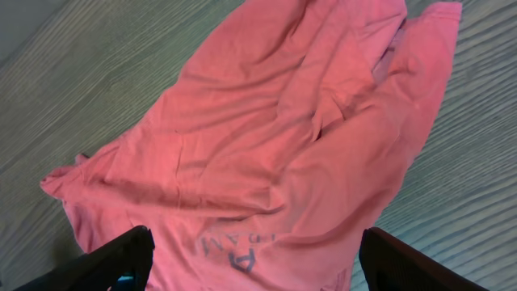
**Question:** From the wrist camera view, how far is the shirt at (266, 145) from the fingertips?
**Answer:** 24.2 centimeters

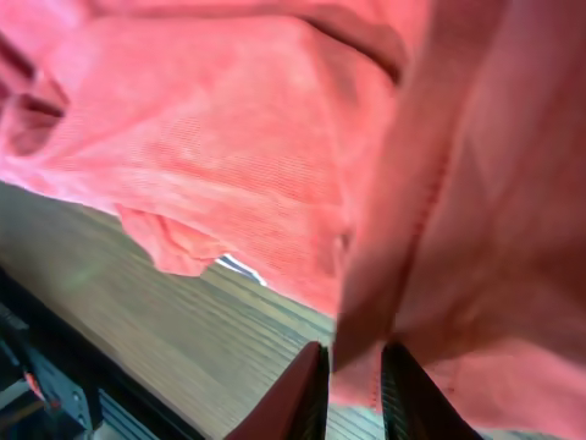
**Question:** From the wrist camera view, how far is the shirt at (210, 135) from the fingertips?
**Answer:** 7.2 centimeters

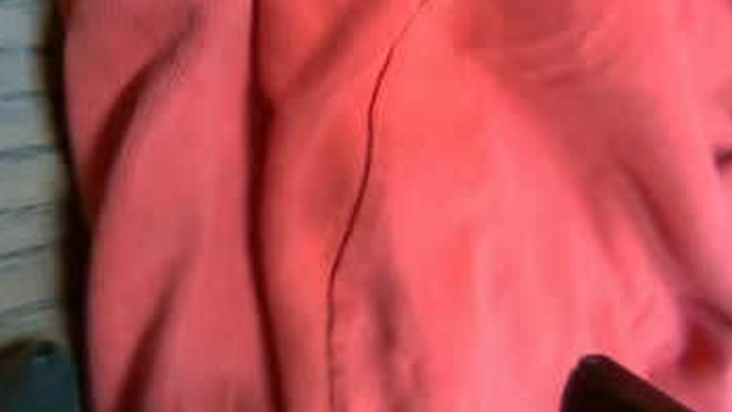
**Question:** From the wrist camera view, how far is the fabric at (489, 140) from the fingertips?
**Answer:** 7.6 centimeters

